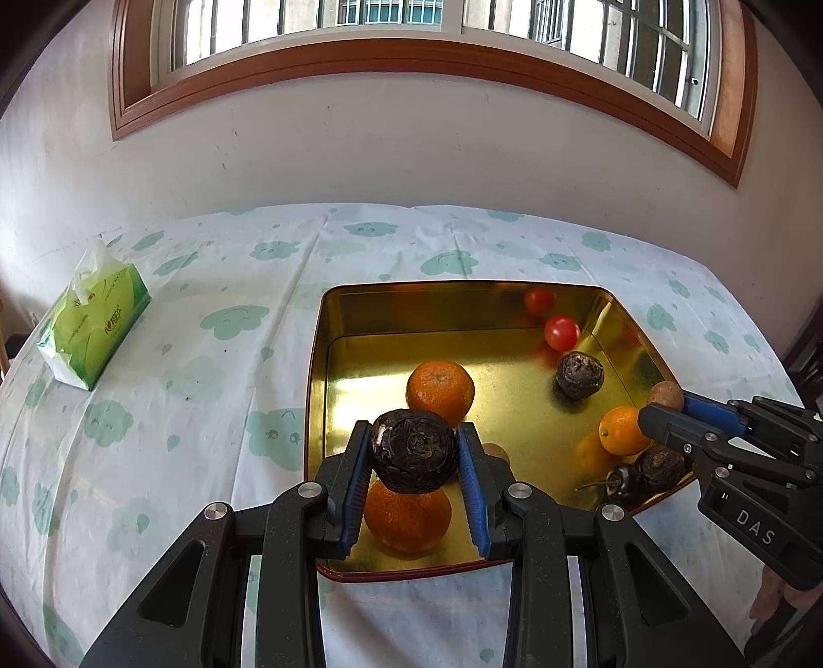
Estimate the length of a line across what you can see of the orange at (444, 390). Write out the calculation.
True size ≈ 4.0 cm
Opposite edges: (410, 375), (471, 402)
Apparent size = √((471 − 410)² + (402 − 375)²) = 67 px
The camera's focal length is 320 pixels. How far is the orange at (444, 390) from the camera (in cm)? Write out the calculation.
Distance from the camera = focal length × true size ÷ apparent size = 320 × 4.0 ÷ 67 = 19.1 cm
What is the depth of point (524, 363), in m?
0.237
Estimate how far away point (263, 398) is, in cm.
19.8
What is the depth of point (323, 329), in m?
0.195
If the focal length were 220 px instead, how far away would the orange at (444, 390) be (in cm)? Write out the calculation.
Distance from the camera = focal length × true size ÷ apparent size = 220 × 4.0 ÷ 67 = 13.1 cm
